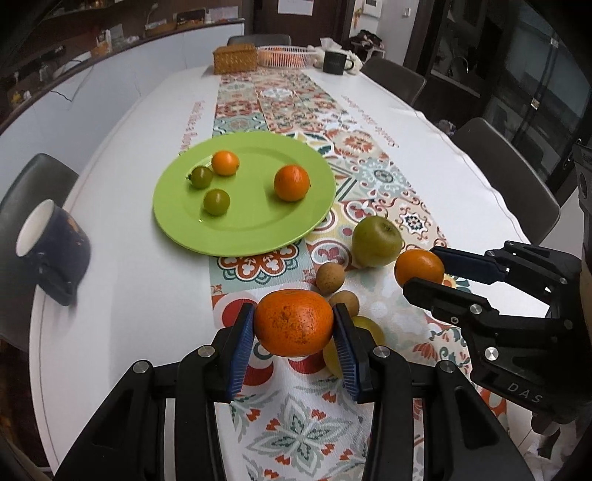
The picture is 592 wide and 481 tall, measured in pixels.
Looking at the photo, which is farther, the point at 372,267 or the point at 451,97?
the point at 451,97

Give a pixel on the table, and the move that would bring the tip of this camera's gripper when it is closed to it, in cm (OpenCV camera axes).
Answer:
[130, 278], offset (-17.2, -0.7, 6.4)

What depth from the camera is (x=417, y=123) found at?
477mm

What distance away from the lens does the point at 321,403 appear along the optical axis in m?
0.152

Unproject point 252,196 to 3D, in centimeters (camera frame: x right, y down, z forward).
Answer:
(-4.8, -6.4, 25.7)

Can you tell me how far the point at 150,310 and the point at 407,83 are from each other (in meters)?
0.941

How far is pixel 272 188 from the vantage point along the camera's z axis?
10.45 inches

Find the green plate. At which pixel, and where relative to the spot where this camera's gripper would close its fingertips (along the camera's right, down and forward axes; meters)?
(259,229), offset (-0.033, -0.056, 0.091)

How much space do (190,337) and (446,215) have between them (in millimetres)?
358

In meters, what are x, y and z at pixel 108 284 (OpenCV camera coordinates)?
(-0.203, 0.036, 0.186)

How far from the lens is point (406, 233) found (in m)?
0.253

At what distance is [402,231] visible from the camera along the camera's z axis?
0.254m

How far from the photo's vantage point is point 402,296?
20.8 centimetres

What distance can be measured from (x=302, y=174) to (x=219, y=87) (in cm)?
52.2

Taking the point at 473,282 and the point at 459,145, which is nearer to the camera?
the point at 473,282

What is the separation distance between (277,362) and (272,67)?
94.0cm

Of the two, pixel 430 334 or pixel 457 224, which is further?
pixel 457 224

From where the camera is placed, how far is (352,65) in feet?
2.110

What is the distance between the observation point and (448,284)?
0.715ft
